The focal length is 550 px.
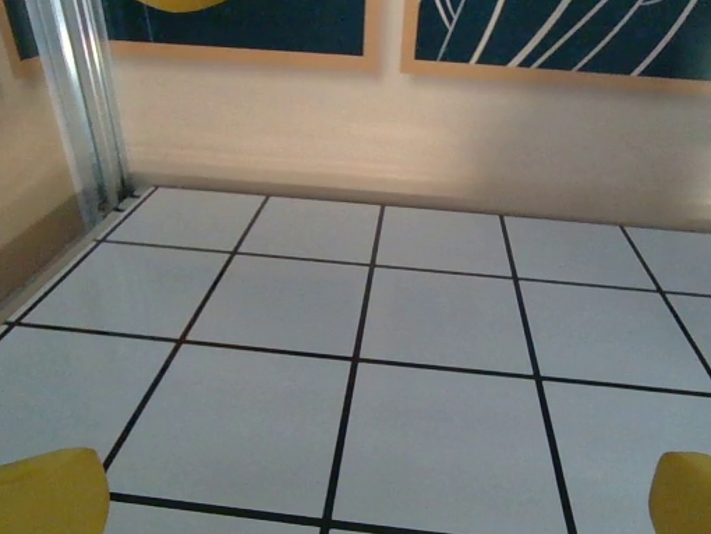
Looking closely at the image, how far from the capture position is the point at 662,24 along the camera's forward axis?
413 mm

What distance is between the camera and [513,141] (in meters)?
0.465

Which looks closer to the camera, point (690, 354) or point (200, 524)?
point (200, 524)

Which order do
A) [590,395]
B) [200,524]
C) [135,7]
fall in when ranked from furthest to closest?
[135,7], [590,395], [200,524]

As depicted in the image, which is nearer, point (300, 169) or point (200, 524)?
point (200, 524)

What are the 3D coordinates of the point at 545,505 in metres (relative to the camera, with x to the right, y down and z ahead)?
(0.081, 0.101, 0.229)

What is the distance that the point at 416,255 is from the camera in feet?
1.327

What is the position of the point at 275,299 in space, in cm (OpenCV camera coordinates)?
(-5.1, 2.0, 35.3)

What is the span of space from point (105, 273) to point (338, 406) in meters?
0.198

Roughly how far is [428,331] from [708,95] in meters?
0.312

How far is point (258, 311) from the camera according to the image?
34.2 cm

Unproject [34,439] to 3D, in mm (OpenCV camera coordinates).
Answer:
(-147, 79, 252)

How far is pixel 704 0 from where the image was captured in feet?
1.319

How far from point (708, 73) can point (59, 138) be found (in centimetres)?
53.1

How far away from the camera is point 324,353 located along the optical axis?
0.310 meters

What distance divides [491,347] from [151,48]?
0.371 m

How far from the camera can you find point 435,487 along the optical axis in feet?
0.774

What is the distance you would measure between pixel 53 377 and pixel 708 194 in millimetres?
510

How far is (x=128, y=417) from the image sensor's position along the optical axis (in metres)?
0.266

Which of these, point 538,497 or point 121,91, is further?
point 121,91

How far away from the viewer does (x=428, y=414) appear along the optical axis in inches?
10.70

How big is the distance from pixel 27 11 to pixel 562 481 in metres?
0.482

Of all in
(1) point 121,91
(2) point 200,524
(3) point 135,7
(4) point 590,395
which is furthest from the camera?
(1) point 121,91
